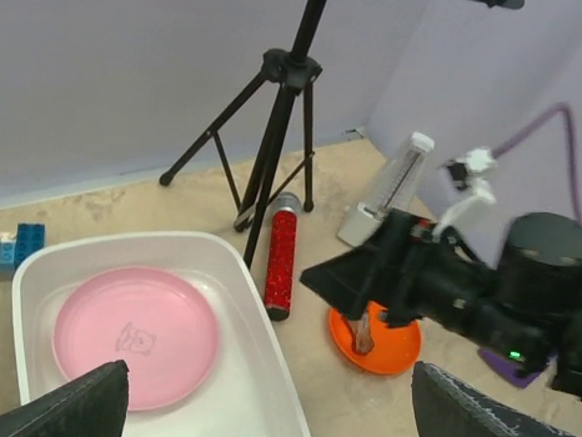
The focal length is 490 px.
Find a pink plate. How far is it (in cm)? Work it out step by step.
Pixel: (139, 315)
Opposite edges: (66, 300), (209, 370)
Apparent size = √((209 - 66)² + (370 - 300)²) = 159 px
True size ≈ 19.9 cm
Distance from the camera = focal length × true size / apparent size = 490 × 19.9 / 159 = 61.3 cm
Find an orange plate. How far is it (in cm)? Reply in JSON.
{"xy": [394, 355], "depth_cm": 72.9}
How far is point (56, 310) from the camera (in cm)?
60.3
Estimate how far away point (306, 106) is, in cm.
61.6
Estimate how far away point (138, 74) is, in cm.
66.2
